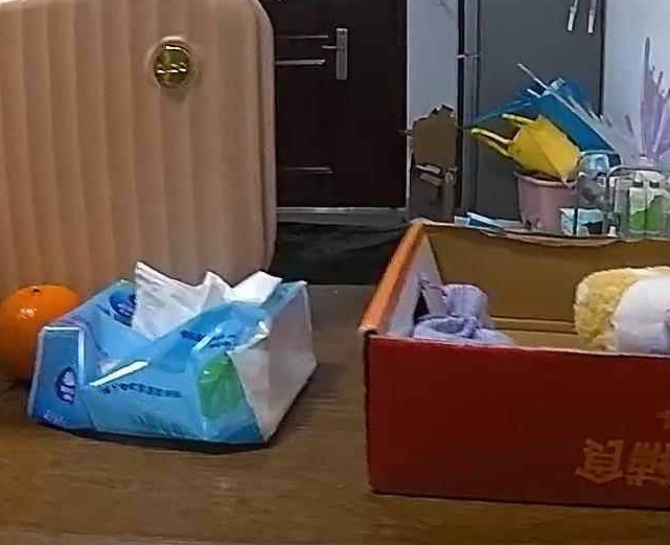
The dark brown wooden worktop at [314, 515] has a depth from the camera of 30.3 cm.
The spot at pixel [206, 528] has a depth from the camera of 29.5 cm.
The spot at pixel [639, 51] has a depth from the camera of 243.8 cm.
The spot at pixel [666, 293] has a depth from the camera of 38.2 cm.
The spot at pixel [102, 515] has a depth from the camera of 30.3 cm.
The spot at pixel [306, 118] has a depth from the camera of 476.9 cm.
